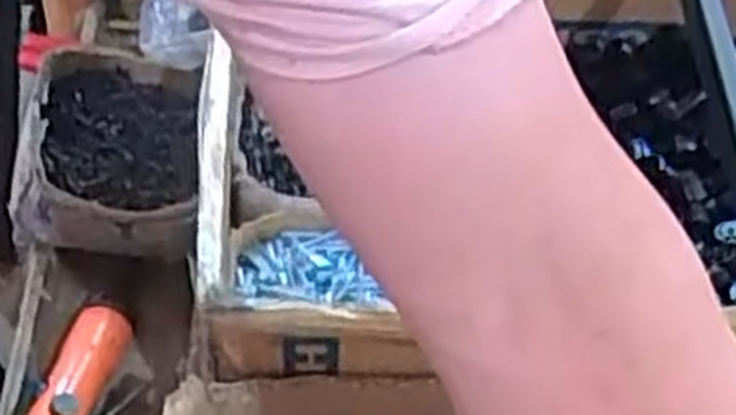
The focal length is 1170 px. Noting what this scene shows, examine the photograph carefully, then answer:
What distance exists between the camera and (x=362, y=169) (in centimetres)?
35.7

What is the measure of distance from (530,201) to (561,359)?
5.4cm

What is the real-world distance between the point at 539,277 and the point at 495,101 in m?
0.059

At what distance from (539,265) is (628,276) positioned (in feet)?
0.097

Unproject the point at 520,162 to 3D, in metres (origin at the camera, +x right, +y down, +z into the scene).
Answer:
(0.046, -0.014, 0.355)

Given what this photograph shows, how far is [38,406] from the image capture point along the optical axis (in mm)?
775

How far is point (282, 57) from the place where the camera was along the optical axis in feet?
1.136

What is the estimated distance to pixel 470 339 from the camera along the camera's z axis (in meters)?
0.381

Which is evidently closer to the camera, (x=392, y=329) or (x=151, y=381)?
(x=392, y=329)

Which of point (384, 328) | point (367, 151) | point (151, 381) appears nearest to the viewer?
point (367, 151)

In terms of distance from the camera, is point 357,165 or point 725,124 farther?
point 725,124

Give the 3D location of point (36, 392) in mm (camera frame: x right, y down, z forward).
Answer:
(-231, 129, 816)

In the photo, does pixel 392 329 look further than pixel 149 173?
No

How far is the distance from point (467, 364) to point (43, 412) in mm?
470

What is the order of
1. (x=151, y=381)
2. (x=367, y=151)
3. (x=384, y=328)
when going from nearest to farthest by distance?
(x=367, y=151)
(x=384, y=328)
(x=151, y=381)

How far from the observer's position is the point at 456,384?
0.389 meters

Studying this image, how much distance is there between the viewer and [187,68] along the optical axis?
3.163 feet

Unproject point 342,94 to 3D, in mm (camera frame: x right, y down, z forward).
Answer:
(-8, -33, 349)

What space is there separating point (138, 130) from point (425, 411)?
0.369m

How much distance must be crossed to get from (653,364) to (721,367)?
0.088ft

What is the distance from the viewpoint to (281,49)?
0.345 m

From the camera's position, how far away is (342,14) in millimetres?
332

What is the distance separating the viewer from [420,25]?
13.15 inches
